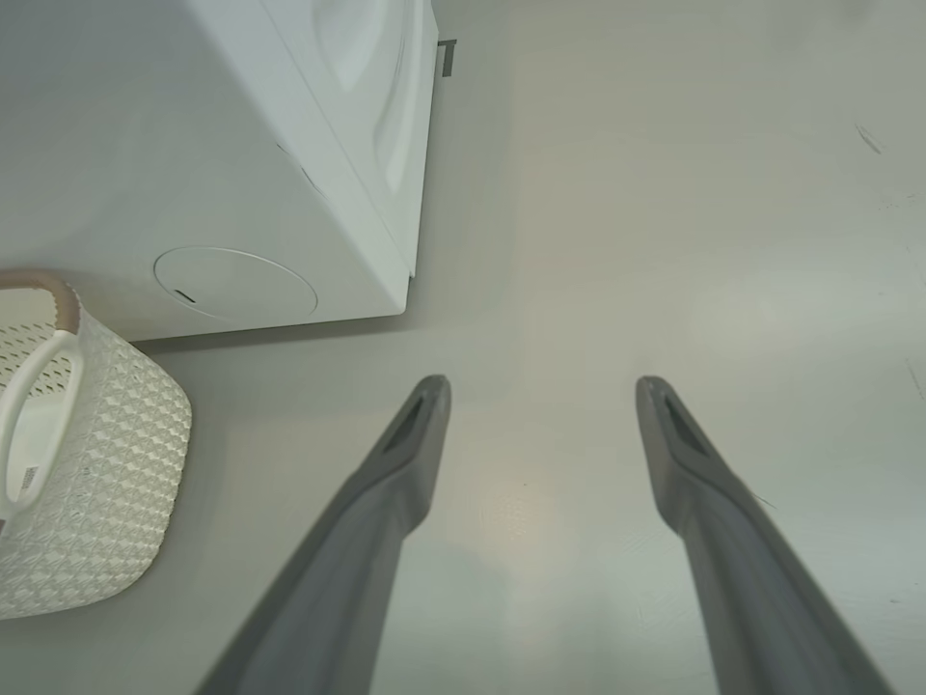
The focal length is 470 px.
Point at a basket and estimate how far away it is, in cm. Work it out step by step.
Location: (108, 444)
Endpoints: (49, 274), (49, 612)
Size in pixels = 612 - 274 = 338 px
Physical size ≈ 22.5 cm
Distance = focal length × physical size / size in pixels = 470 × 22.5 / 338 = 31.3 cm
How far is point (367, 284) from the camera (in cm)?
36.7
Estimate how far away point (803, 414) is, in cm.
35.3
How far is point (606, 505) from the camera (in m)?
0.35
